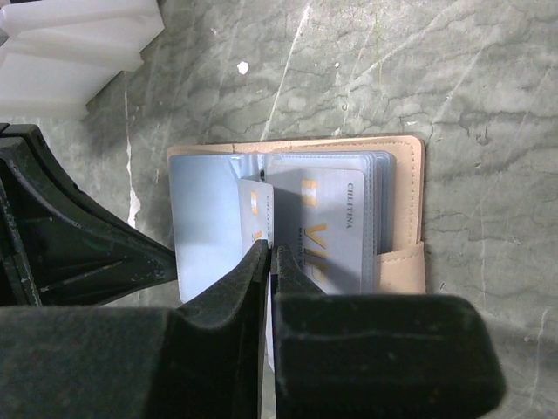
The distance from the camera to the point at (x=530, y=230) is 11.6 centimeters.
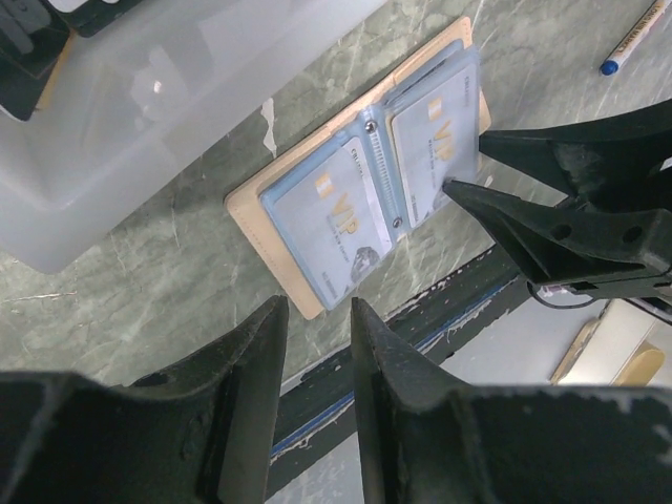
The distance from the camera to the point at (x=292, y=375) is 27.2 centimeters.
